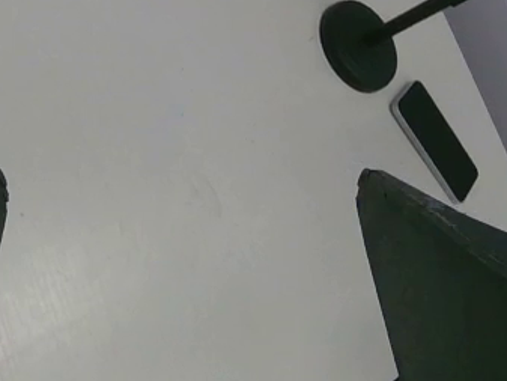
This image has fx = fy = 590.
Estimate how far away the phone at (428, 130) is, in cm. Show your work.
True span ≈ 14.3 cm
Edge pixels: (403, 92), (468, 190)
Span in the image = √((468 − 403)² + (190 − 92)²) = 118 px
Depth = focal length × true span ÷ span in the image = 590 × 14.3 ÷ 118 = 71.5 cm
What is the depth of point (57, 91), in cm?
47.0
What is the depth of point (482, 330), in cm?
8.7
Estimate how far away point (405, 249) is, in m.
0.117
